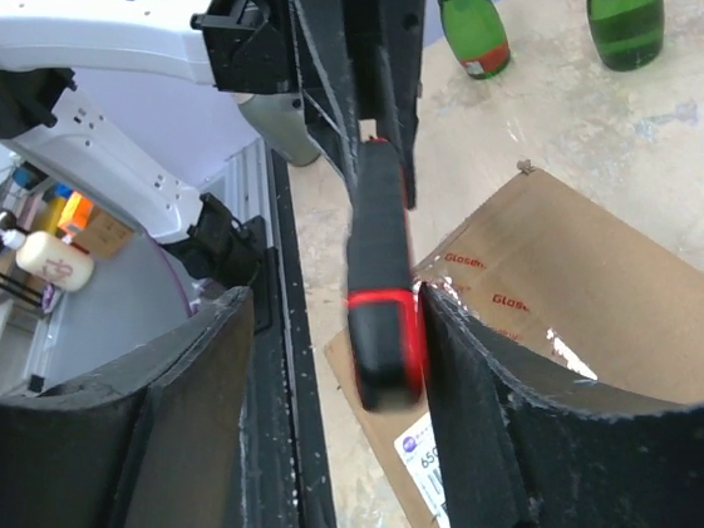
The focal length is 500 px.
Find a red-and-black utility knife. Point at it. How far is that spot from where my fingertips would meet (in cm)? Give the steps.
Where the fingertips would meet: pixel (332, 294), depth ≈ 14.9 cm
Red-and-black utility knife: pixel (384, 315), depth ≈ 10.3 cm
Ahead = object depth - fingertip depth = 10.3 - 14.9 = -4.6 cm
Right of the fingertips ≈ 1.1 cm
Down from the fingertips ≈ -0.1 cm
Straight-line distance = √(ahead² + right² + down²) = √((-4.6)² + 1.1² + (-0.1)²) = 4.7 cm
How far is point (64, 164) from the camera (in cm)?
48.1
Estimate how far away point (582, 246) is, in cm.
26.4
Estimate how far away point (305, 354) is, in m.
0.58
